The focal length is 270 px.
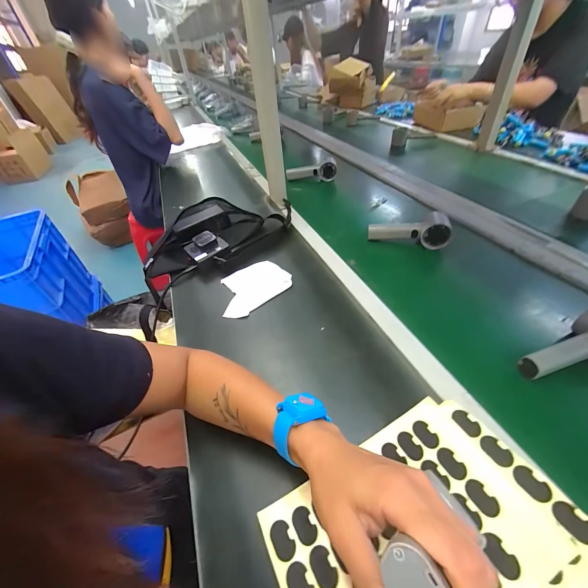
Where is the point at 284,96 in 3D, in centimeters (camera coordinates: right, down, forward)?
(-7.4, -150.4, 204.5)

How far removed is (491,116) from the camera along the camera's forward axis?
881 millimetres

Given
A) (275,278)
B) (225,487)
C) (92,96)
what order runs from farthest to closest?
(92,96), (275,278), (225,487)

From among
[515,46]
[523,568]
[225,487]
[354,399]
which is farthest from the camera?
[515,46]

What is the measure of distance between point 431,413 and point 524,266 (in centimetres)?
37.6

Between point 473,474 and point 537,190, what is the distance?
2.937 feet

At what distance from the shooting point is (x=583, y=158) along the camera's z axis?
74.5 cm

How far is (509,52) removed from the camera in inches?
30.23

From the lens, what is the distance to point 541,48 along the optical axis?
1012 mm

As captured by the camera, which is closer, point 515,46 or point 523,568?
point 523,568

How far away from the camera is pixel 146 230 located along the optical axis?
56.99 inches

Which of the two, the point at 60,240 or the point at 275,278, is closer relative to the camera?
the point at 275,278

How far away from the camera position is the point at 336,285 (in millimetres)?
472

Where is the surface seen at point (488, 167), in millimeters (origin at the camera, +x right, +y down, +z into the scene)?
(633, -411, 871)

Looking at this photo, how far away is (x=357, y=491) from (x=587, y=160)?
1079mm

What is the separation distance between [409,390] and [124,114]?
131.4 centimetres

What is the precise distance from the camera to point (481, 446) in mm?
274

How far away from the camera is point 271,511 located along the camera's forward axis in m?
0.26

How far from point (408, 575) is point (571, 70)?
1881mm

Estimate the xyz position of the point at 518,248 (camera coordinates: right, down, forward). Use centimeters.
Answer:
(43.8, -8.9, 52.4)

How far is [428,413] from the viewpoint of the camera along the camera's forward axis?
11.95 inches

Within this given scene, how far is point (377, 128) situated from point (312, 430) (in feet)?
4.26

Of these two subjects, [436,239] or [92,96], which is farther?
[92,96]
